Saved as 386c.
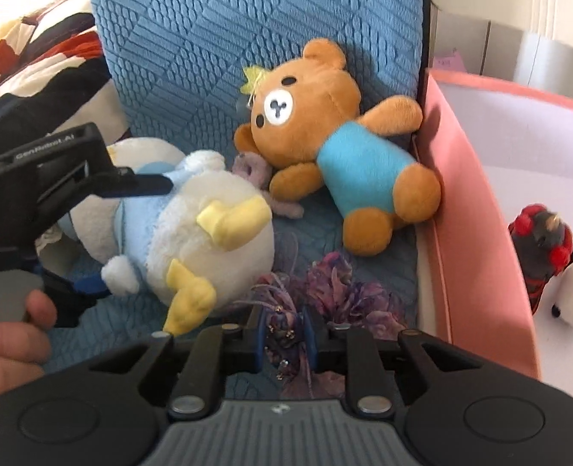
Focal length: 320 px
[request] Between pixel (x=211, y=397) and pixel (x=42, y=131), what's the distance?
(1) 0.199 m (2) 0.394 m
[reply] 2
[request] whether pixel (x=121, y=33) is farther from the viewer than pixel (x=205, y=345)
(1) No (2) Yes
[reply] 2
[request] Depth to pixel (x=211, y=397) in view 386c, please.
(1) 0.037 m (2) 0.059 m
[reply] 2
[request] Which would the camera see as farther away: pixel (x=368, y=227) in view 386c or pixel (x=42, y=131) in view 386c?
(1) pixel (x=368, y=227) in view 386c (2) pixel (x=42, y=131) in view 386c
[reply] 2
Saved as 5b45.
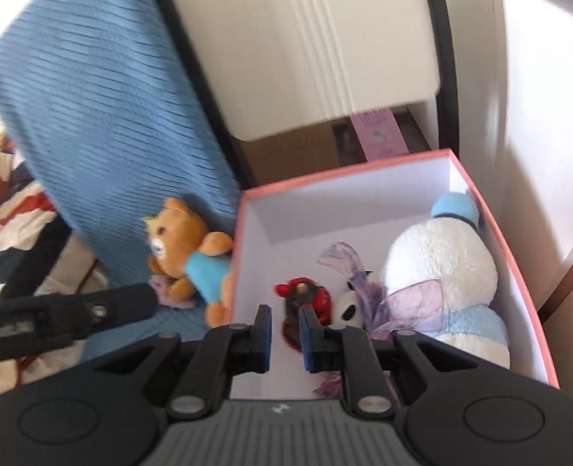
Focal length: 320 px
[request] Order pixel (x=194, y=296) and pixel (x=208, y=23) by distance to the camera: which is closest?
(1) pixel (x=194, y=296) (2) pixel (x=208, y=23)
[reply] 2
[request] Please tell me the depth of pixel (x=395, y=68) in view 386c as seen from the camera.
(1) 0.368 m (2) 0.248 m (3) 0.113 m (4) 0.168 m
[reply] 2
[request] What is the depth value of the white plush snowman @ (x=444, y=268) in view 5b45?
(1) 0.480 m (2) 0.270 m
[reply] 2
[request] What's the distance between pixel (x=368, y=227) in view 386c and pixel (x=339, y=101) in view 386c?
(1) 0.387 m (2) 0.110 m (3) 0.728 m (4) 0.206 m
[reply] 2
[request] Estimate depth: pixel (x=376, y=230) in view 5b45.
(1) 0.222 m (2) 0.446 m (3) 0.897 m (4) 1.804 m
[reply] 2
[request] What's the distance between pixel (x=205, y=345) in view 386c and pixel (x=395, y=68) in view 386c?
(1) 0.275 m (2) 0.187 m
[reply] 1
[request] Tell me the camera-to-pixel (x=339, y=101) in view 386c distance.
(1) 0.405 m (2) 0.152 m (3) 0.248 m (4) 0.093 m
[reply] 3
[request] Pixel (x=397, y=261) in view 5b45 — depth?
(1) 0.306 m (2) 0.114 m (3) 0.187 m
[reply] 1
